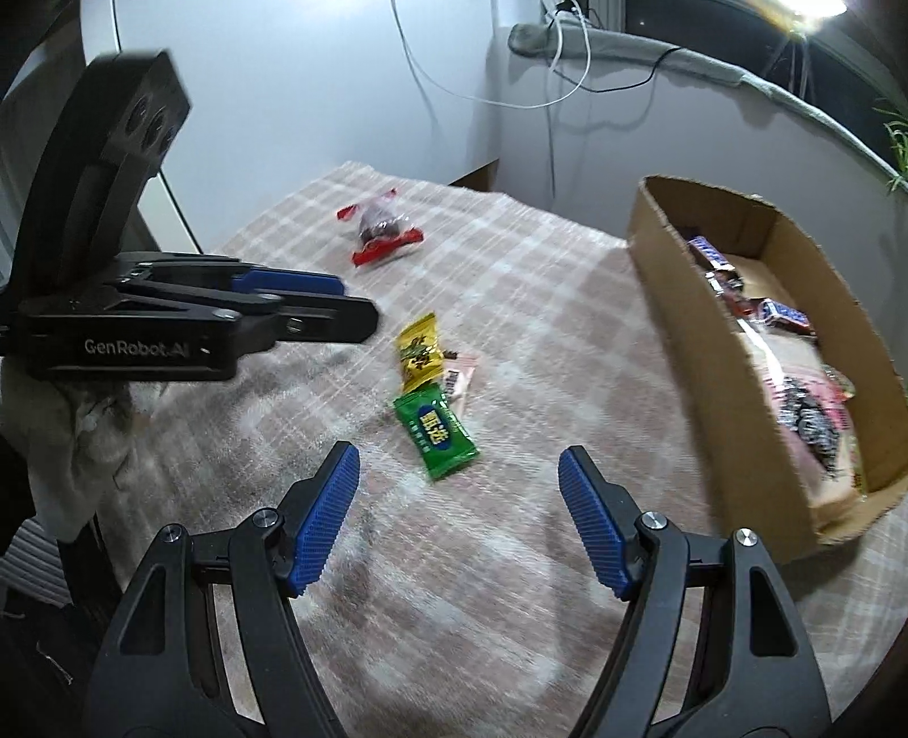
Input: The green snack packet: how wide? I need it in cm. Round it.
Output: 2 cm
